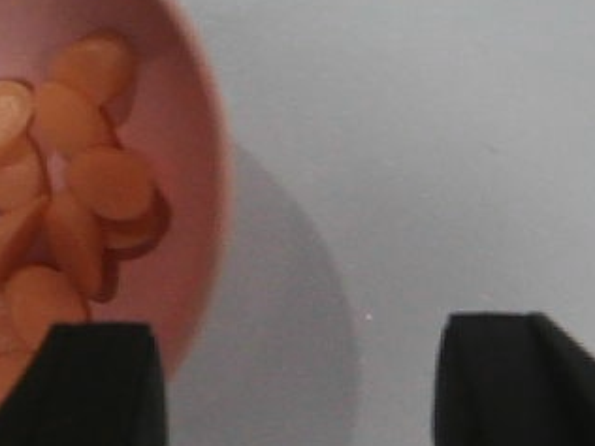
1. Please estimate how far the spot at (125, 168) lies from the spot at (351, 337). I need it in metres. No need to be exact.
0.07 metres
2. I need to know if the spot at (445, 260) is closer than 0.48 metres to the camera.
Yep
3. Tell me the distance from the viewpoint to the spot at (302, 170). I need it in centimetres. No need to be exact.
25 centimetres
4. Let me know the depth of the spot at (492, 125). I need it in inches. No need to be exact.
10 inches
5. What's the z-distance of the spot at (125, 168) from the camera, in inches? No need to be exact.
9 inches
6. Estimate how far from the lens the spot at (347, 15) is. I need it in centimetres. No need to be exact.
26 centimetres
